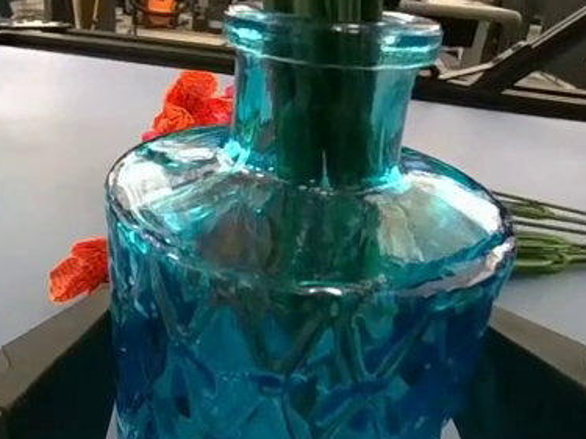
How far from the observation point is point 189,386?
0.072 metres

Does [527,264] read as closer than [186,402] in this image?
No

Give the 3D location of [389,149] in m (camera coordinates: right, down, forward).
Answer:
(0.014, -0.011, 0.078)

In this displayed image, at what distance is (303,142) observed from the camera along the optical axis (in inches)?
2.87

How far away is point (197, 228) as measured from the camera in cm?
6.8

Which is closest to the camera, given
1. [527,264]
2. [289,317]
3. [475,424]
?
[289,317]

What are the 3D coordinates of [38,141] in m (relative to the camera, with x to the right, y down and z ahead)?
(-0.157, -0.048, 0.295)

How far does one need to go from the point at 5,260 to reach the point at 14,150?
119 mm

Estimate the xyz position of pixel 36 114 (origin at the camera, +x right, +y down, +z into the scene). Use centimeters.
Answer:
(-18.1, -7.4, 33.8)

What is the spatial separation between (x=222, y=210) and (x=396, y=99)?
0.029m

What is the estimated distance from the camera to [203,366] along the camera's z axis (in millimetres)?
70

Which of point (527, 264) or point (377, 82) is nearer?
point (377, 82)

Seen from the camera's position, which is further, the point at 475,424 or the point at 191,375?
the point at 475,424

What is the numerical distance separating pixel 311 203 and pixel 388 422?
3.4 centimetres

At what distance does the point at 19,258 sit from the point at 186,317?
0.503 ft

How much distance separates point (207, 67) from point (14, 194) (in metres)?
0.323

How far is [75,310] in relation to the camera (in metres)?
0.087

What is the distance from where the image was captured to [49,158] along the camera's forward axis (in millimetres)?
276

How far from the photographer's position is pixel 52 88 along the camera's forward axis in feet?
1.313

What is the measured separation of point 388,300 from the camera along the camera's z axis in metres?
0.065

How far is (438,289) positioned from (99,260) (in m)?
0.136

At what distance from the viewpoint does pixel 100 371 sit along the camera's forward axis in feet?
0.279

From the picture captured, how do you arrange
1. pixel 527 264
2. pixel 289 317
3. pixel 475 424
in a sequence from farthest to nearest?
pixel 527 264 > pixel 475 424 > pixel 289 317
